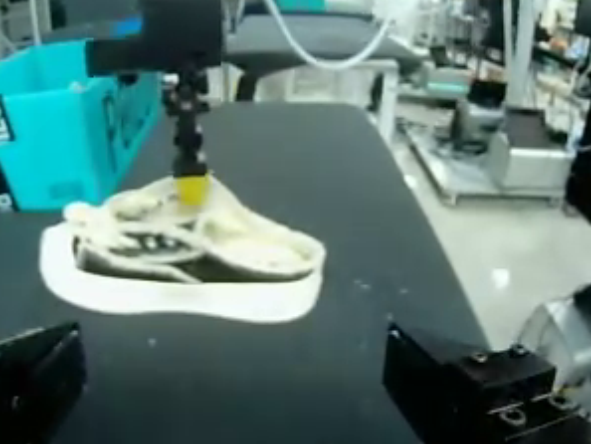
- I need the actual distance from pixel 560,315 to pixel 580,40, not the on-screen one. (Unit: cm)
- 192.2 centimetres
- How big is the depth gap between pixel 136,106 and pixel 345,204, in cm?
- 8.2 centimetres
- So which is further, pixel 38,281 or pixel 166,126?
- Pixel 166,126
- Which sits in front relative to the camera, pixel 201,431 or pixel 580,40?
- Pixel 201,431
